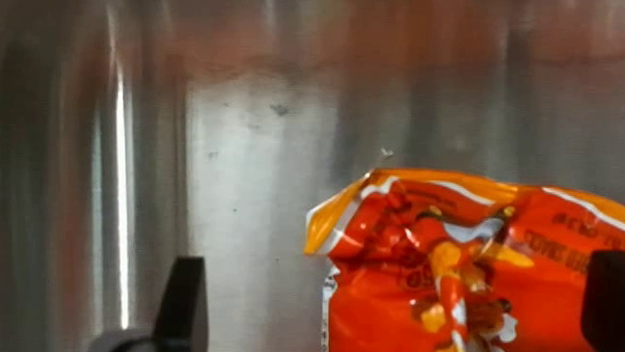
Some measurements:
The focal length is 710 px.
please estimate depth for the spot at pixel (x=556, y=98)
21.0 cm, roughly.
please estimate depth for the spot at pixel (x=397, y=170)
20.3 cm, roughly.
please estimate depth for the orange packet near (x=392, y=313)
18.9 cm, roughly.
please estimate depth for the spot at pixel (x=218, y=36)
21.4 cm, roughly.
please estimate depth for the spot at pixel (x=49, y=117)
19.1 cm, roughly.
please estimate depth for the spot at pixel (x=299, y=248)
21.8 cm, roughly.
